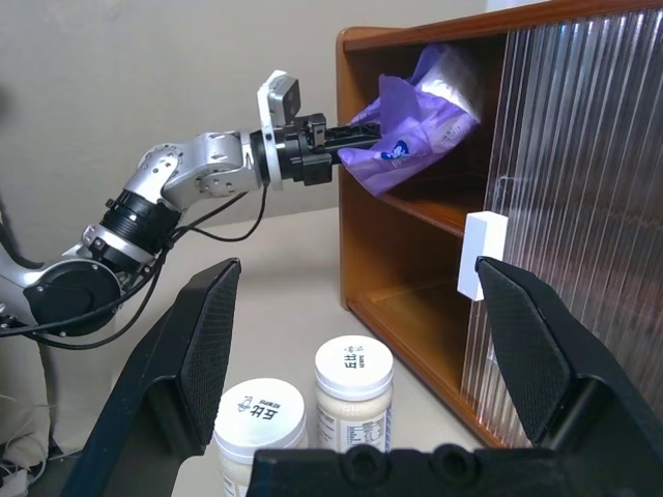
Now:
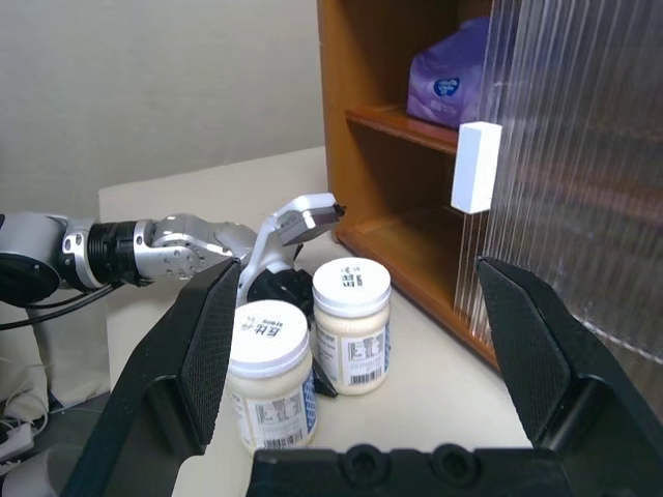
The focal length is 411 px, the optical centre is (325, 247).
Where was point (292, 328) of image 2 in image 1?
[289, 411]
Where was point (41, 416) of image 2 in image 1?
[40, 463]
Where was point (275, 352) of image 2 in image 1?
[270, 436]
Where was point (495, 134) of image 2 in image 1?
[501, 224]
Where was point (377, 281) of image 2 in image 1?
[380, 363]
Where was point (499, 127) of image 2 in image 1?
[505, 218]
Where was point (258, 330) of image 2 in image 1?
[254, 412]
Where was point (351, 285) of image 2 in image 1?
[353, 366]
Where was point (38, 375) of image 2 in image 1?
[42, 417]
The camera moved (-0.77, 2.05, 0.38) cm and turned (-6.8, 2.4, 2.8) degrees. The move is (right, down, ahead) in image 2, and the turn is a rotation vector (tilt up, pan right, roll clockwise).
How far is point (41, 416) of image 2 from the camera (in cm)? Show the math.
Match in image 1: (40, 463)
Lens distortion: small
Without the rotation = (40, 463) rotated by (6.8, -2.4, -2.8) degrees = (40, 423)
Shift in y = 423 − 416 = 7 px, too small to triangulate
Depth by eye ≈ 110.9 cm
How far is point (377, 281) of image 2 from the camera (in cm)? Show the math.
Match in image 1: (380, 363)
Lens distortion: small
Without the rotation = (380, 363) rotated by (6.8, -2.4, -2.8) degrees = (366, 309)
Shift in y = 309 − 281 = 28 px
Pixels from centre = 309 − 247 = 62 px
Depth = (focal length × move down − pixels from centre × move ahead) ÷ shift = (411 × 2.05 − 62 × 0.38) ÷ 28 = (842.55 − 23.56) ÷ 28 = 818.99 ÷ 28 = 29.2 cm
